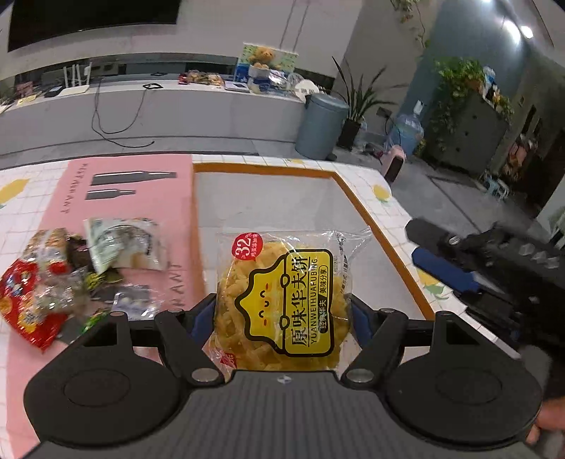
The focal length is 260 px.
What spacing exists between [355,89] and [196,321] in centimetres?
203.7

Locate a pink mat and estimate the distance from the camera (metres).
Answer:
[117, 198], 0.377 metres

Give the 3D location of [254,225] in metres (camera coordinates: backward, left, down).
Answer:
(-0.404, 0.045, -0.018)

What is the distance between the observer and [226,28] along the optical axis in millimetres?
1192

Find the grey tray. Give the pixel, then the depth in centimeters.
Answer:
(268, 198), 37.5 centimeters

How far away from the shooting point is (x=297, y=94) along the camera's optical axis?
148.1cm

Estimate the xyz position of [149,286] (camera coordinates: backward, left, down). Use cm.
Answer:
(-28.9, 16.3, 6.1)

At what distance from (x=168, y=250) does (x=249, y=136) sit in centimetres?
136.4

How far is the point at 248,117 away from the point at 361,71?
97.7 centimetres

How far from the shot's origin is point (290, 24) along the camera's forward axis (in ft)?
4.190

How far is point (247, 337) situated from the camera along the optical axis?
4.59 inches

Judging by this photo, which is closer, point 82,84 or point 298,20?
point 82,84

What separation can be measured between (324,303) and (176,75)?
179.6 cm

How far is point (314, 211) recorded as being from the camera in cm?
42.1

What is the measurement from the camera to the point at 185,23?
1081 millimetres

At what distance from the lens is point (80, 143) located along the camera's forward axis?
1.133 m

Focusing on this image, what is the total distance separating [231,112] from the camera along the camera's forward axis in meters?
1.387

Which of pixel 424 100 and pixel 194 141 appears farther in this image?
pixel 424 100
